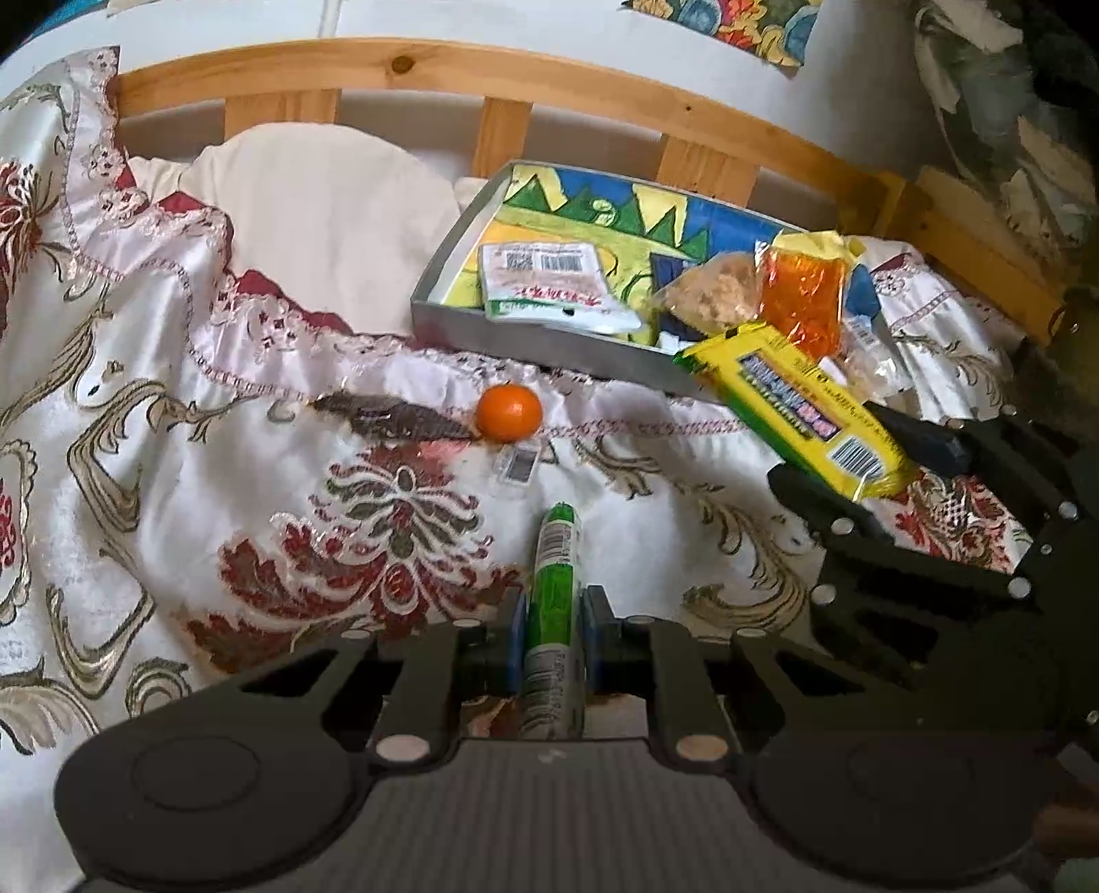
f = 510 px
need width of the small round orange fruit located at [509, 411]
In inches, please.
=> Probably around 1.3 in.
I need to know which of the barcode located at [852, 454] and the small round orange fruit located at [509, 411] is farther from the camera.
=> The small round orange fruit is further away.
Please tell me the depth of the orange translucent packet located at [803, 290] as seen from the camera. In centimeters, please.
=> 31.0 cm or so.
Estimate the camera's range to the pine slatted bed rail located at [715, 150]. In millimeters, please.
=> 444 mm or so.
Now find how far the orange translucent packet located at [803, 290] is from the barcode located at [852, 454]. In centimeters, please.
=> Straight line: 19.6 cm.
